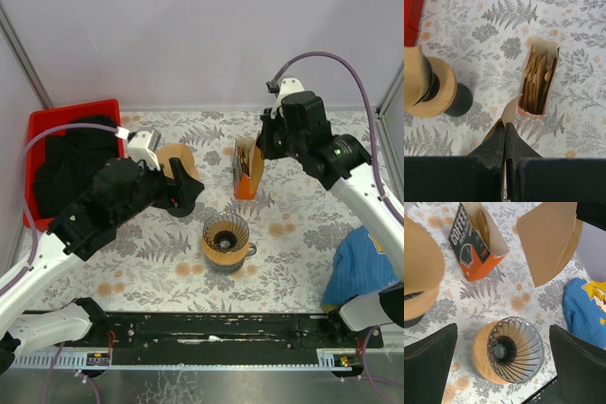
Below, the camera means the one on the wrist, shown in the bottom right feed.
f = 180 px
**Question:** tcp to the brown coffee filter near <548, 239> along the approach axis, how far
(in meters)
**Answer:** 0.156

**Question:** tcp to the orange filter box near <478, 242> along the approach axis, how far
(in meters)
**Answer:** 0.264

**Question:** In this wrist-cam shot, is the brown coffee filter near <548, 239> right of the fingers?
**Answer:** Yes

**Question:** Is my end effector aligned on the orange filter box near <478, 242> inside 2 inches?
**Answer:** No

